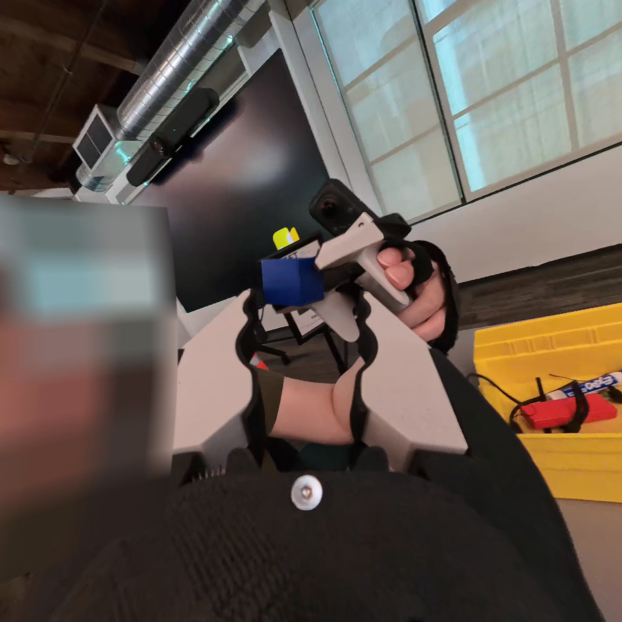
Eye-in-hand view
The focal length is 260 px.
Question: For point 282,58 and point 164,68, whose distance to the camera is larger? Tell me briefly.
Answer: Point 164,68 is further.

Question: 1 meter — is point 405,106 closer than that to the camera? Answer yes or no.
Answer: no

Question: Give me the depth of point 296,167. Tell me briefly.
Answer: Roughly 1.3 meters from the viewpoint.

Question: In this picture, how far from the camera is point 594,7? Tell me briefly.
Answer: 1.7 meters or so.

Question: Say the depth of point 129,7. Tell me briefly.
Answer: Point 129,7 sits about 2.3 meters away.

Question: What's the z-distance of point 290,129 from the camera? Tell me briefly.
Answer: Its depth is about 1.3 meters.

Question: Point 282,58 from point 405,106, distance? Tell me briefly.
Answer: 1.6 meters

